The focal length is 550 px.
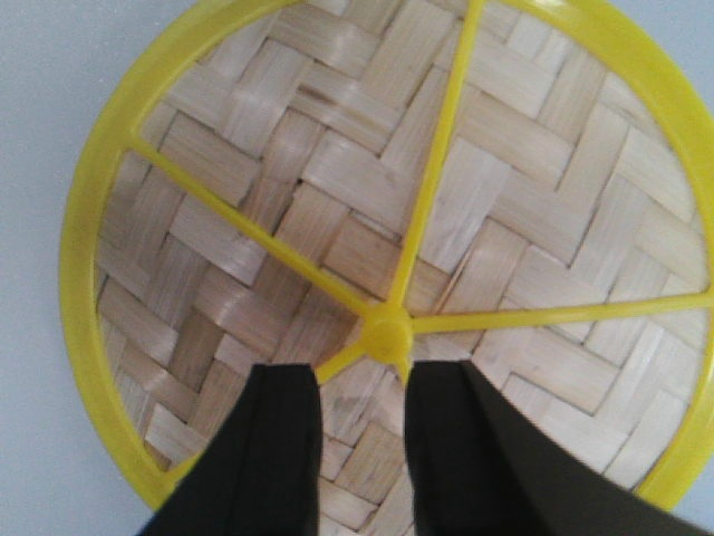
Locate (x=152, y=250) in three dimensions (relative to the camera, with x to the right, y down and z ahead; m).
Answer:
(-0.063, -0.001, 0.172)

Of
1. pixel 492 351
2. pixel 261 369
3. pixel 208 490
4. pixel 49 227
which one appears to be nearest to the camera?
pixel 208 490

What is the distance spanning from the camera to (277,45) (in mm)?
164

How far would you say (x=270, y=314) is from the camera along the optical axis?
0.16 m

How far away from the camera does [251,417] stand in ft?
0.31

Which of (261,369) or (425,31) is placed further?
(425,31)

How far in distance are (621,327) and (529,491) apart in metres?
0.11

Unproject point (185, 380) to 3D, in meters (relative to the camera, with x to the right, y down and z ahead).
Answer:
(-0.053, 0.039, 0.174)

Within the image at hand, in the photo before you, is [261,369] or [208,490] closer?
[208,490]

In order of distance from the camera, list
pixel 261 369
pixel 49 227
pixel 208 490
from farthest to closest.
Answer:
pixel 49 227 > pixel 261 369 > pixel 208 490

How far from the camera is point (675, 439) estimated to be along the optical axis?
17.1 cm

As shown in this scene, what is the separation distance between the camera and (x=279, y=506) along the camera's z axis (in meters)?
0.07

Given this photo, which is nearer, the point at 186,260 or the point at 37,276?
the point at 186,260

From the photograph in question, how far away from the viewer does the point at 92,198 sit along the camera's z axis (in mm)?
177

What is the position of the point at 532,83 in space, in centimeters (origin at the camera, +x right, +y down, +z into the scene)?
(5.1, -4.9, 15.9)

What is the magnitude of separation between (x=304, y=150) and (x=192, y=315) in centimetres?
6.1

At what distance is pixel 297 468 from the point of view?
80mm

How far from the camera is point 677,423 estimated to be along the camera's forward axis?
170mm

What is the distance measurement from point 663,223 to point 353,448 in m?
0.11

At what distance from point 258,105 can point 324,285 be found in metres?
0.06

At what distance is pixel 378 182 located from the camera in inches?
6.09
